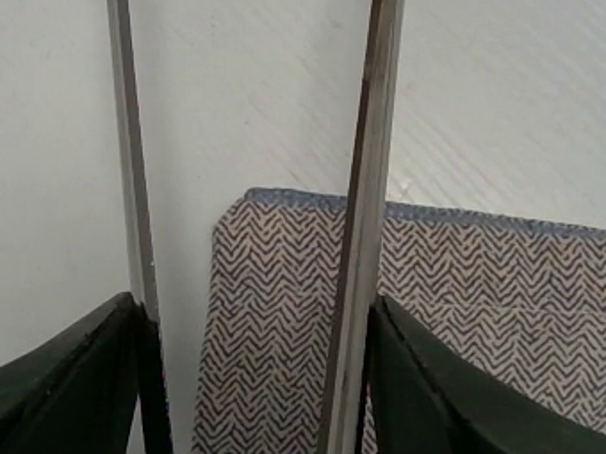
pixel column 439, row 301 z-depth (centimeters) = 19.2
range pixel column 439, row 301 to pixel column 396, row 333 (centimeters) = 7.4
pixel column 27, row 134 observed depth (centimeters) = 21.1
nearest pick (pixel column 131, row 6, pixel column 396, row 333) = pixel column 396, row 333
pixel column 289, row 362 depth value (centimeters) = 19.0
